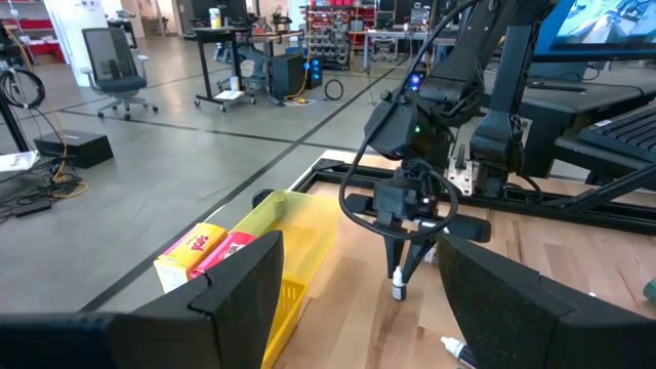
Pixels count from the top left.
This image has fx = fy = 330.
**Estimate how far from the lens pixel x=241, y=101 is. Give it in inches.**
Close to 175.1 inches.

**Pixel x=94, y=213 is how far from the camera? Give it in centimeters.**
Pixel x=94, y=213 sits about 219.1 centimeters away.

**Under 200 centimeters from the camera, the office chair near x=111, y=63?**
No

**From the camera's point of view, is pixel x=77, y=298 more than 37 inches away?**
Yes

